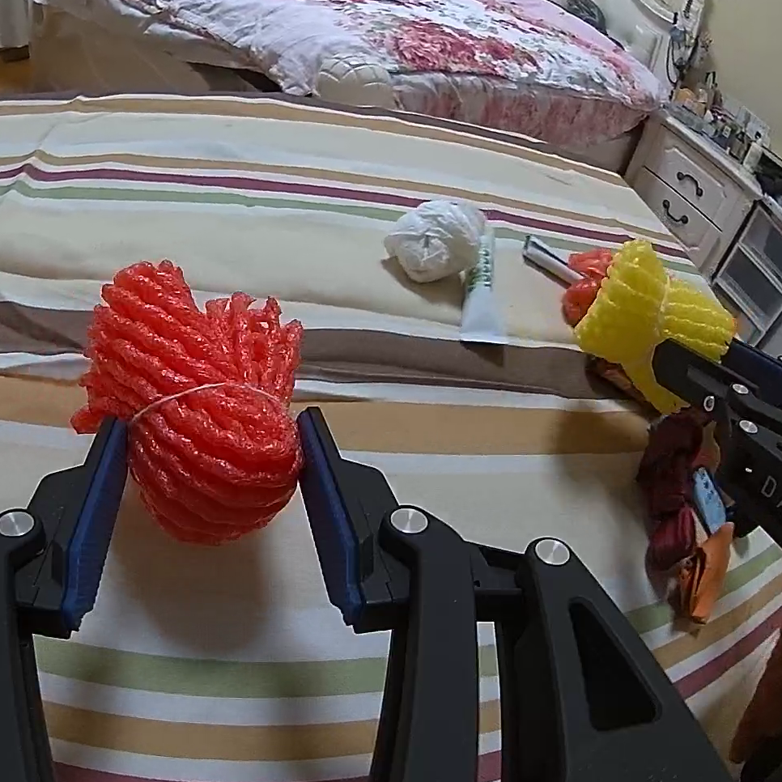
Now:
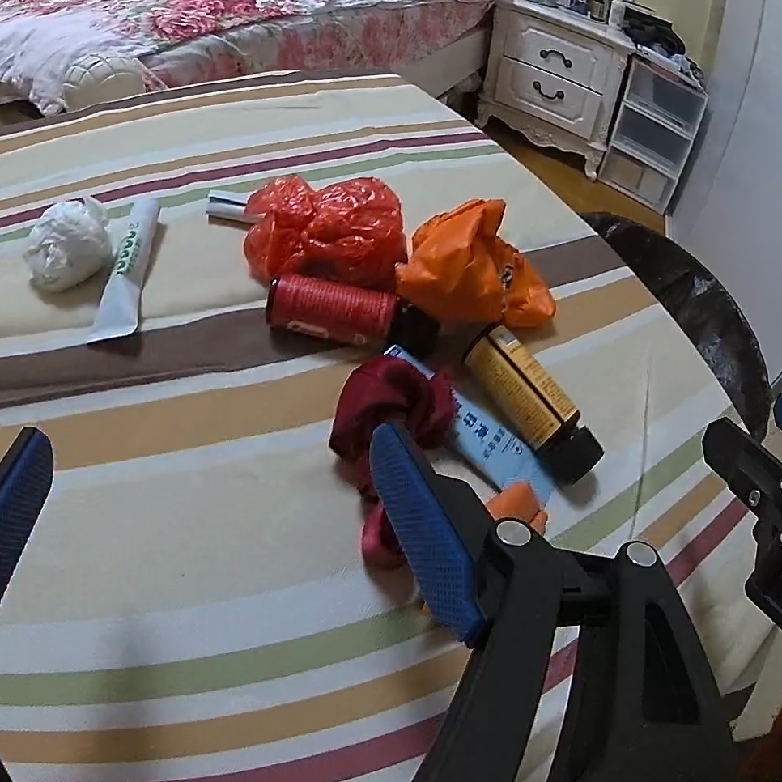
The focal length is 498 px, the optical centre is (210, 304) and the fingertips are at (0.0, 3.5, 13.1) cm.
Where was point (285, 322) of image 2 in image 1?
[604, 369]
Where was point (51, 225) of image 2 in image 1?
[437, 220]
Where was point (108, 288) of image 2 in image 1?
[474, 296]
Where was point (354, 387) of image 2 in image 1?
[661, 432]
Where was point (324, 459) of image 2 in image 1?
[625, 482]
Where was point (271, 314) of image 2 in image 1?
[597, 360]
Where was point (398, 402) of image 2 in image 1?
[688, 450]
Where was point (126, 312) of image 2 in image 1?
[498, 323]
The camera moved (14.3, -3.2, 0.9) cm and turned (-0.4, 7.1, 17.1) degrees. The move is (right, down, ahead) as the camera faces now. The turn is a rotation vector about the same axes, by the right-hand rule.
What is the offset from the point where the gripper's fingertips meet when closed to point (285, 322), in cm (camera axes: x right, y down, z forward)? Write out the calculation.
Same point in image 1: (604, 369)
Lens distortion: too large to triangulate
Depth ≈ 20.2 cm
Right of the camera = (x − centre x) × depth ÷ focal length = (285 − 210) × 20.2 ÷ 498 = 3.0 cm
Down from the camera = (y − centre y) × depth ÷ focal length = (322 − 304) × 20.2 ÷ 498 = 0.7 cm
From the fingertips = (right, down, depth) − fingertips = (3.0, 0.7, 20.2) − (0.0, 3.5, 13.1) = (3.0, -2.8, 7.1) cm
Between the fingers? no
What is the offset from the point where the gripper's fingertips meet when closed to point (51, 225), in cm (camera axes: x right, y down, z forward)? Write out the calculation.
Same point in image 1: (437, 220)
Lens distortion: too large to triangulate
Depth ≈ 22.7 cm
Right of the camera ≈ -7.6 cm
Down from the camera ≈ -3.8 cm
From the fingertips = (right, down, depth) − fingertips = (-7.6, -3.8, 22.7) − (0.0, 3.5, 13.1) = (-7.6, -7.3, 9.6) cm
Between the fingers? no
